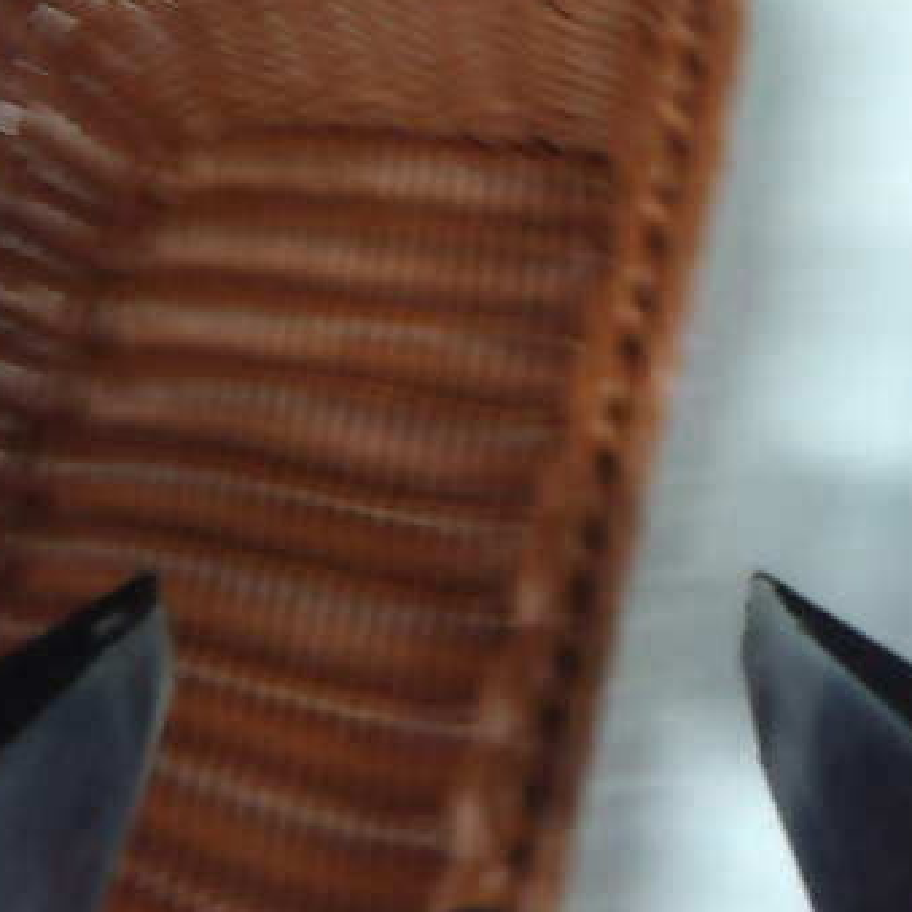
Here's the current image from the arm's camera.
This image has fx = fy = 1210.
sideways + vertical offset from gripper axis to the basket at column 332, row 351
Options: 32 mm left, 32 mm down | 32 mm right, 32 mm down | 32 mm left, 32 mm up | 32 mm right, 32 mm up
32 mm left, 32 mm down
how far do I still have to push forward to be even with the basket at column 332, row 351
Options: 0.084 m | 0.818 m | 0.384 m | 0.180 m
0.180 m
